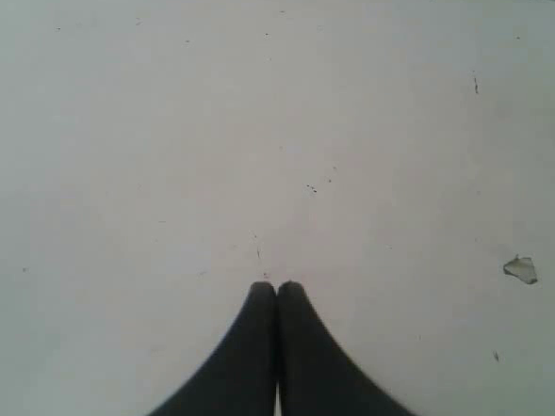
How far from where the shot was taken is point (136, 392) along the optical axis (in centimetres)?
21.8

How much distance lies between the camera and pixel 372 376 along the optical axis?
0.784 ft

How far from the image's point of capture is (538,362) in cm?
25.7

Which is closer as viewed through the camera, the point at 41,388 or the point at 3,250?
the point at 41,388

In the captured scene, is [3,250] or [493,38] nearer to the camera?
[3,250]

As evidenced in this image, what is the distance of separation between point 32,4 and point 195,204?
312 millimetres

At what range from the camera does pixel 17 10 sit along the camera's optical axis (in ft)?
1.439

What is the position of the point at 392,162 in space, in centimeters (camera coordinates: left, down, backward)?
(-8.9, -3.5, -35.8)

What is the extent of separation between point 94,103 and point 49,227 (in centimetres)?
12.7

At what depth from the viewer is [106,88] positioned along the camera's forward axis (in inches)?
14.66

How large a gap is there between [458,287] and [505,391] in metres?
0.061

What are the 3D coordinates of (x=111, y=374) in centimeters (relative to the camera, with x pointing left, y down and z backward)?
(7.8, 7.8, -22.2)

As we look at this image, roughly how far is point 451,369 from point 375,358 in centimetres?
4.0

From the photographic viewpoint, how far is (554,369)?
0.840 ft

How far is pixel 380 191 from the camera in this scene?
334 millimetres

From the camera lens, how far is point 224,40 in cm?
45.2

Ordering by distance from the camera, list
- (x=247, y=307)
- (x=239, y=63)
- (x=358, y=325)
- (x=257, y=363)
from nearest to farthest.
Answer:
1. (x=257, y=363)
2. (x=247, y=307)
3. (x=358, y=325)
4. (x=239, y=63)

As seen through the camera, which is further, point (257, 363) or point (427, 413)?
point (427, 413)

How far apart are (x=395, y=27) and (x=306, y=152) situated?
0.256 metres

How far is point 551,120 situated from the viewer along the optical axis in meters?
0.429

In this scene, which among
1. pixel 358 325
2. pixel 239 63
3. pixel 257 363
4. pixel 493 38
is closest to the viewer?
pixel 257 363

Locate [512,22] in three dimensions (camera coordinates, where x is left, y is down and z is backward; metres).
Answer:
(-0.287, -0.228, -0.571)

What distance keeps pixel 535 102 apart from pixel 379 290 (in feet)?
0.965
